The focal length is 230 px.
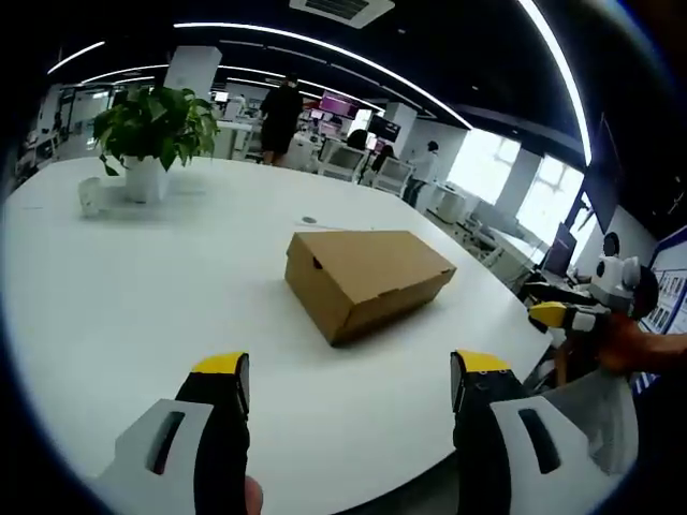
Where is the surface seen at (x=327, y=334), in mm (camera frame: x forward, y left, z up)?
(291, 32, -105)

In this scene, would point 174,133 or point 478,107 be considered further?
point 478,107

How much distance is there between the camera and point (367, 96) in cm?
587.4

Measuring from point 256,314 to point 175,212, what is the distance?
0.352 meters

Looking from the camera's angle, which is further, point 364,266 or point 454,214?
point 454,214

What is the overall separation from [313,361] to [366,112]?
721.2 centimetres

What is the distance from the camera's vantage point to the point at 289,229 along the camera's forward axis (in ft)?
1.732

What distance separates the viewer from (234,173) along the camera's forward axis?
75.6 centimetres

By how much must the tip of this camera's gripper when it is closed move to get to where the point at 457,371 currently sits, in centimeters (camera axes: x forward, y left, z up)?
(-3.5, -5.3, -0.5)

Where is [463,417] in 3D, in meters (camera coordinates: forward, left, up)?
(0.064, -0.043, -0.063)

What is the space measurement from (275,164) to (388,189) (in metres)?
1.690

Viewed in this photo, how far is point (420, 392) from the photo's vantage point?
0.863ft

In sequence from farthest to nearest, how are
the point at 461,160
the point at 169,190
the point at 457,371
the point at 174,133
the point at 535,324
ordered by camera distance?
the point at 461,160 → the point at 535,324 → the point at 169,190 → the point at 174,133 → the point at 457,371

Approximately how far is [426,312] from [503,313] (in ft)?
1.033

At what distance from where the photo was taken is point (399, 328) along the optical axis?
36.6 centimetres

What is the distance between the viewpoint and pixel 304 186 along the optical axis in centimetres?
87.0

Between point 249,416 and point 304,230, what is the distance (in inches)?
17.45

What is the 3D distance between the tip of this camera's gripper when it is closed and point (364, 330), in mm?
212

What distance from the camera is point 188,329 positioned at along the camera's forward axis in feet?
0.720

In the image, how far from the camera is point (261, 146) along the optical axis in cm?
254.2

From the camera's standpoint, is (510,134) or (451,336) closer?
(451,336)

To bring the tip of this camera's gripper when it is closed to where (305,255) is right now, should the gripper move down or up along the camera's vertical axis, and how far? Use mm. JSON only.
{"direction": "up", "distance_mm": 50}

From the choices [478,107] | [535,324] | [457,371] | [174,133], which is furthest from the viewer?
[478,107]

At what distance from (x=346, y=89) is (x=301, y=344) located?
24.137ft

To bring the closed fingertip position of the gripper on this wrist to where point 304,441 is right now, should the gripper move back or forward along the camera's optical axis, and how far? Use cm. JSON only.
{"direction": "forward", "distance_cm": 4.4}

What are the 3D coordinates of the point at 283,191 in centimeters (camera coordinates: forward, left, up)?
(74.1, 23.6, 22.3)

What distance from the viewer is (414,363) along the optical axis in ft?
1.009
